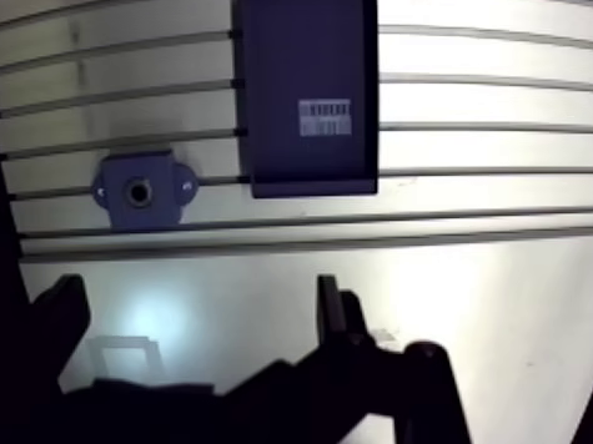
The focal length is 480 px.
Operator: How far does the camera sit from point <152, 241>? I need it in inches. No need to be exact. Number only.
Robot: 20
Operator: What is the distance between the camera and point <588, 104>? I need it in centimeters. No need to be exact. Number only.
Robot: 47
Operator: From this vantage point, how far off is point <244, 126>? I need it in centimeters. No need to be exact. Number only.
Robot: 48
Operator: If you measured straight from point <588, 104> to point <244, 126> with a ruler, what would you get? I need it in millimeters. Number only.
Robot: 394
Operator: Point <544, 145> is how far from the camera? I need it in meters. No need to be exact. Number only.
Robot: 0.49
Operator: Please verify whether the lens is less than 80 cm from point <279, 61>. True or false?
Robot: true
